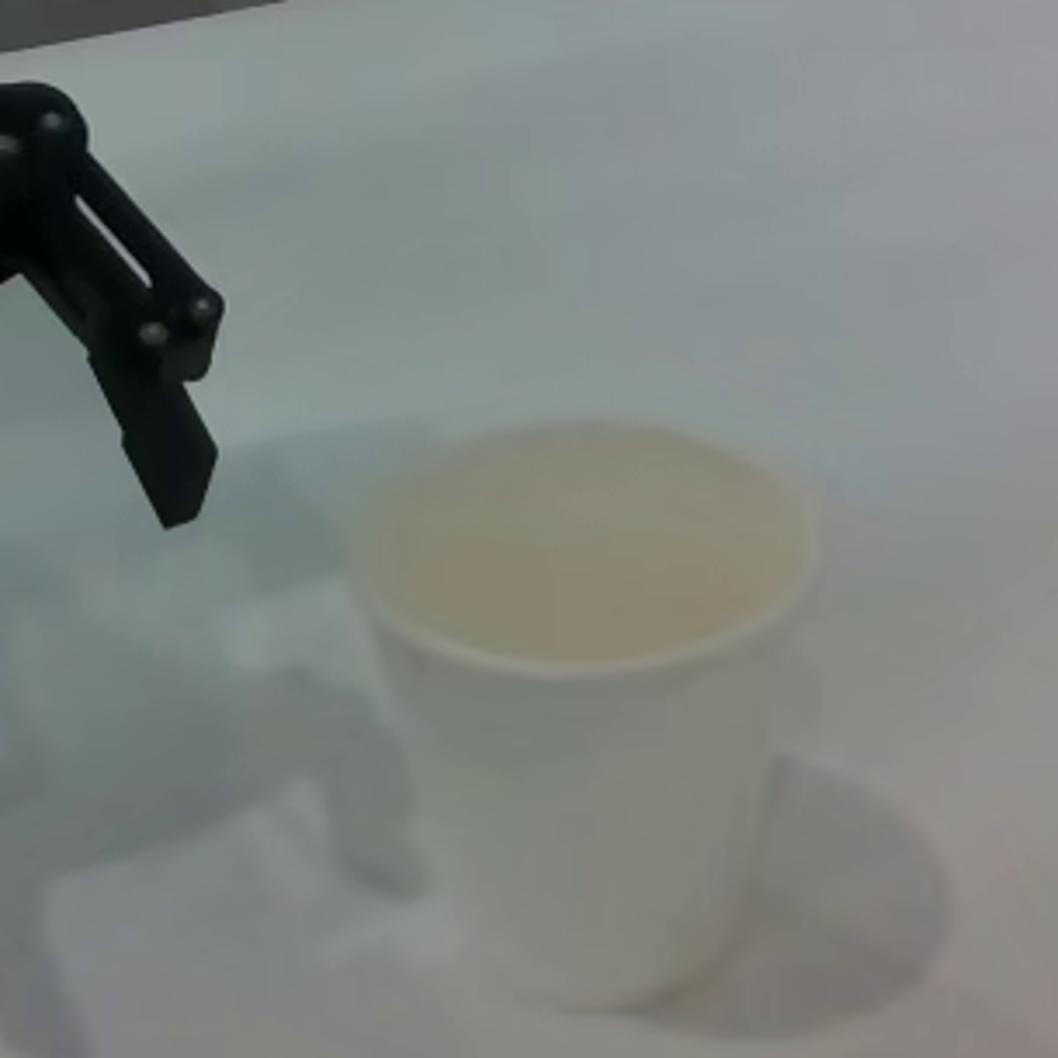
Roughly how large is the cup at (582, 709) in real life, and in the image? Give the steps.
Real size ≈ 10.3 cm
Opposite edges: (582, 424), (582, 1007)
Size in the image = 1007 - 424 = 583 px
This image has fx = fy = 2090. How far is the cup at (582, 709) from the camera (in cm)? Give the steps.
Distance = focal length × real size / size in the image = 2090 × 10.3 / 583 = 36.9 cm
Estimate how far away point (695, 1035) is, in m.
0.37
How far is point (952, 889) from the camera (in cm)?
39.1
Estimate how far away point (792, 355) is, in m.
0.55
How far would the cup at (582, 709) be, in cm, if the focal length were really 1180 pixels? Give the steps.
Distance = focal length × real size / size in the image = 1180 × 10.3 / 583 = 20.8 cm
